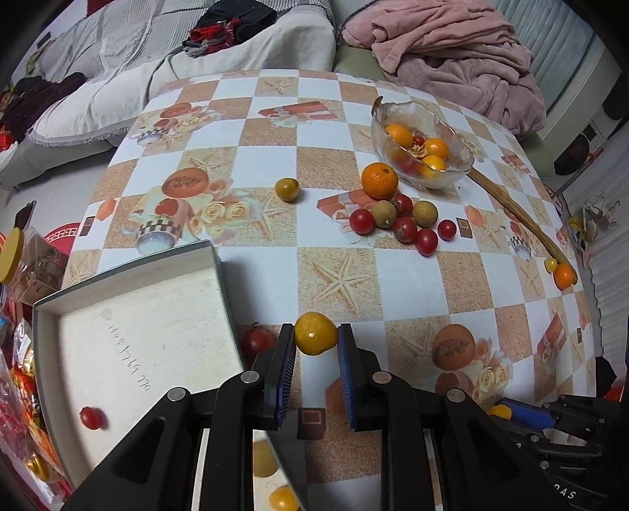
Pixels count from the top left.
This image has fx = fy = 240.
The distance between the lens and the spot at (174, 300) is 16.4 cm.
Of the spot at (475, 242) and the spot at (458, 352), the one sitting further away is the spot at (475, 242).
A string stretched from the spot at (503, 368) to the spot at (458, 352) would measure 6.8 cm.
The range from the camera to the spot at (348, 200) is 22.5 cm.
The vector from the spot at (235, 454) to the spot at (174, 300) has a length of 15.0 cm.
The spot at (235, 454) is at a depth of 4.6 cm.
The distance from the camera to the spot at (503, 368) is 17.6 cm.
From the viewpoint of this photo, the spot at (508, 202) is 26.2 cm away.
